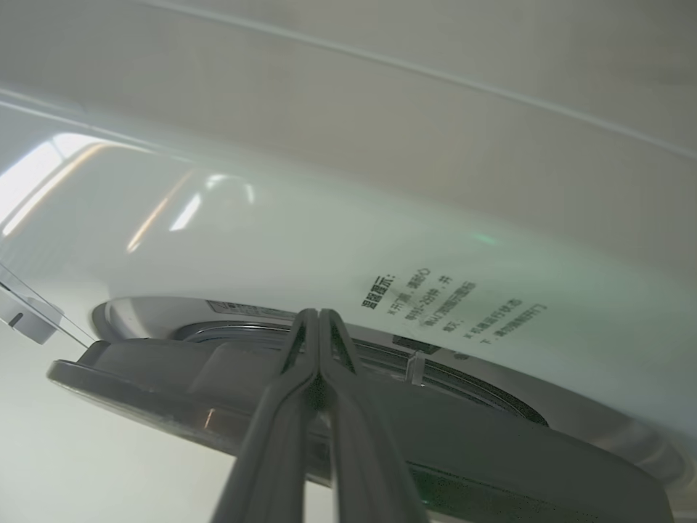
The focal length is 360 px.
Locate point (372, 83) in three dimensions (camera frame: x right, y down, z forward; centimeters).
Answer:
(0.7, -5.9, 12.0)

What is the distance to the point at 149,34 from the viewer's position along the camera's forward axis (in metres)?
0.11

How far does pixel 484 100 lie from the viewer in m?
0.12

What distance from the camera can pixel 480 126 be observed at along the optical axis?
120 mm

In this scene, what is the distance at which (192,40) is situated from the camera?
0.374 ft

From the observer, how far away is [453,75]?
12.7cm

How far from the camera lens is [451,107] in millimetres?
122

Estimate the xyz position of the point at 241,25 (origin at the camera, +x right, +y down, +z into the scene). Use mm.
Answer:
(-37, -82, 120)

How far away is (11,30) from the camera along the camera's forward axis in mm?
103

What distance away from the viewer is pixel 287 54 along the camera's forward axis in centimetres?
11.9

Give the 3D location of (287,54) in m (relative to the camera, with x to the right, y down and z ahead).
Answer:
(-0.021, -0.070, 0.119)

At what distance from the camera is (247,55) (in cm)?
11.5
